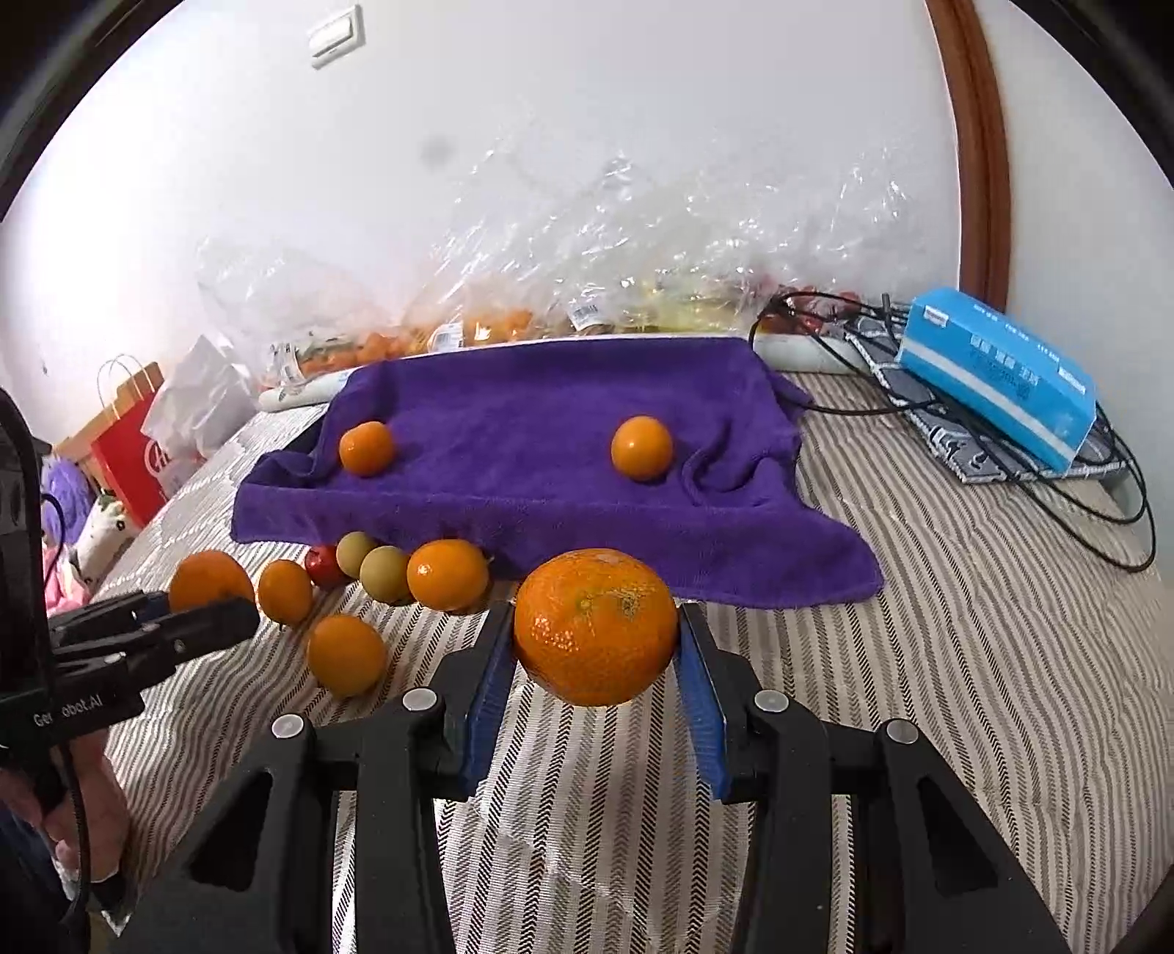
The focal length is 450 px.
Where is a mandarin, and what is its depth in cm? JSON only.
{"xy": [596, 624], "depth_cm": 10.0}
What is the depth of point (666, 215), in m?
0.374
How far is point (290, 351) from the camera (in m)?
0.412
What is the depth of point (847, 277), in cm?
38.0
